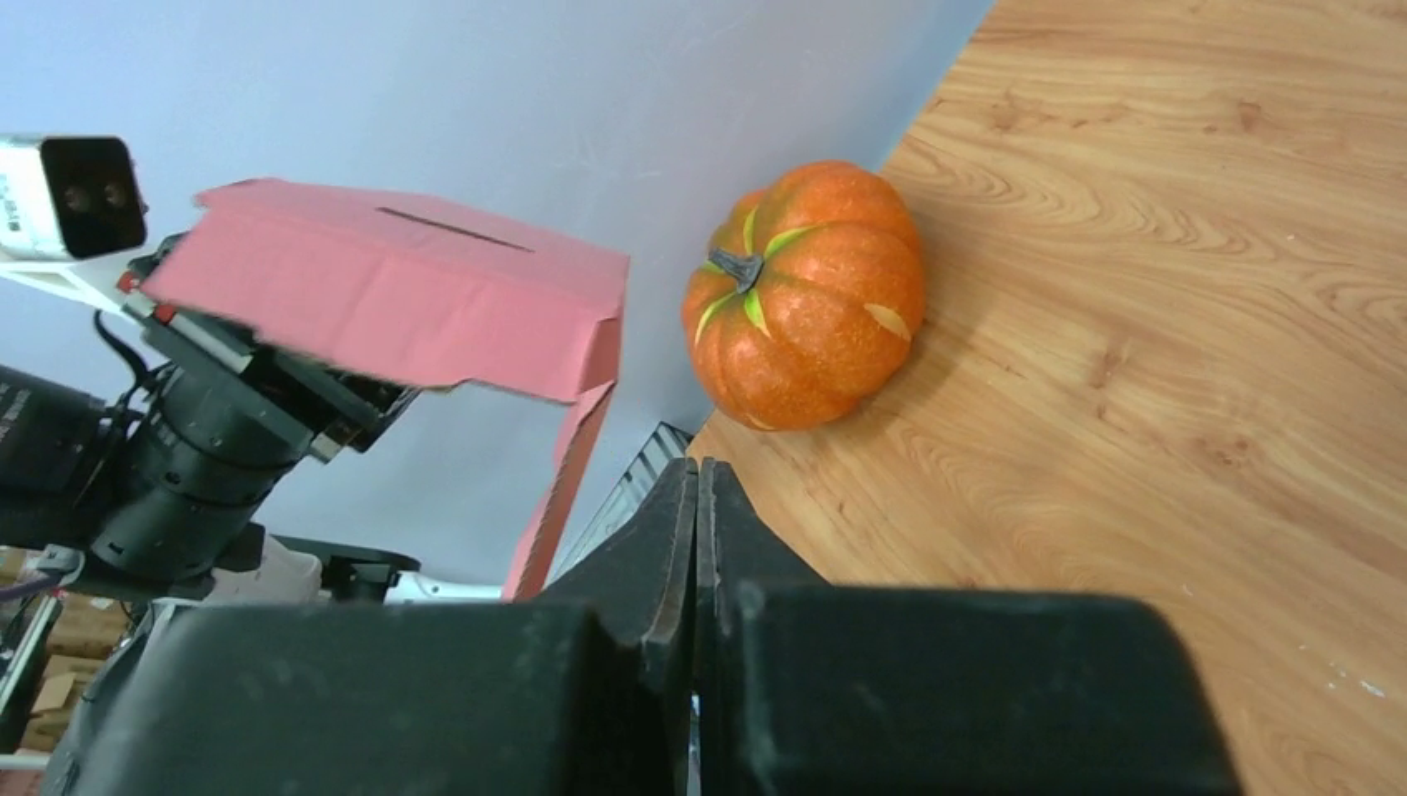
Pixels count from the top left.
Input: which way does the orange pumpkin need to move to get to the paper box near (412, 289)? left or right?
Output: left
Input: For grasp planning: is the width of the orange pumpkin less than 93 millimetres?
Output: Nope
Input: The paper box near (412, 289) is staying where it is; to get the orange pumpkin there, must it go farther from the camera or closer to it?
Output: closer
